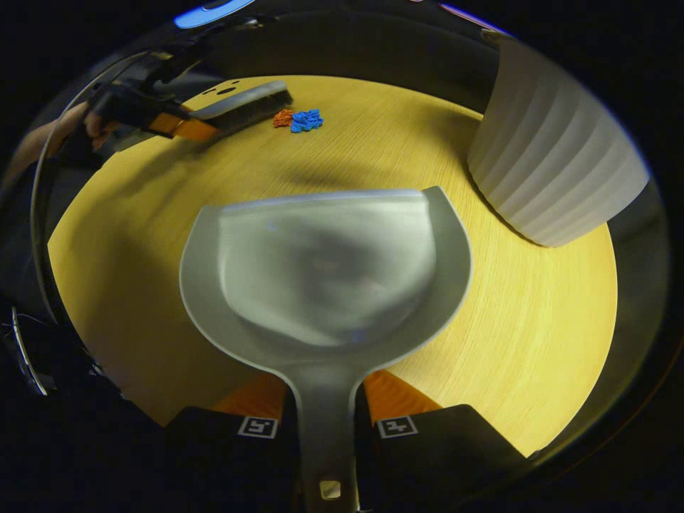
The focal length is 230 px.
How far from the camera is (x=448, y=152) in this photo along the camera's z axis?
24.2cm

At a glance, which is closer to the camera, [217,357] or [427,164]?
[217,357]

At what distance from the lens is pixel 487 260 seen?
18.2 cm

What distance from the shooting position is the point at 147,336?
14.9cm

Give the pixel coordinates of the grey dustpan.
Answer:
[324,270]

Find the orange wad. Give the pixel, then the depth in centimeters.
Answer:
[283,117], 24.8 centimeters

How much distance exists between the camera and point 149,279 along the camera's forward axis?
174 mm

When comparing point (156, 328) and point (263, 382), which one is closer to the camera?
point (263, 382)

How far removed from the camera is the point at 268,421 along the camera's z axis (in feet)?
0.197

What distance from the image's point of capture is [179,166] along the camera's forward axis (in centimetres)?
24.2

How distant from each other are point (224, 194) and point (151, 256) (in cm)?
11.5

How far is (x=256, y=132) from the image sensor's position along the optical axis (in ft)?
0.852

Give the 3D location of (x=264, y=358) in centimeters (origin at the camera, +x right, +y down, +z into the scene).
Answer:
(-4.5, 6.9, 11.8)

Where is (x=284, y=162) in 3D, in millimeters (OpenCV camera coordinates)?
(-63, -120, 230)

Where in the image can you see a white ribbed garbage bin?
[552, 172]

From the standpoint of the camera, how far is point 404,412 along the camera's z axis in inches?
2.89

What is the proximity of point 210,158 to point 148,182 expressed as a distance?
4.71 inches

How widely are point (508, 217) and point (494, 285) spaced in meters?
0.084

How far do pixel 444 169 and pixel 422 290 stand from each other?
0.173 m

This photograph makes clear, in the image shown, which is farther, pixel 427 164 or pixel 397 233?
pixel 427 164

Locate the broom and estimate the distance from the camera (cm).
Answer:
(246,96), 19.0 cm
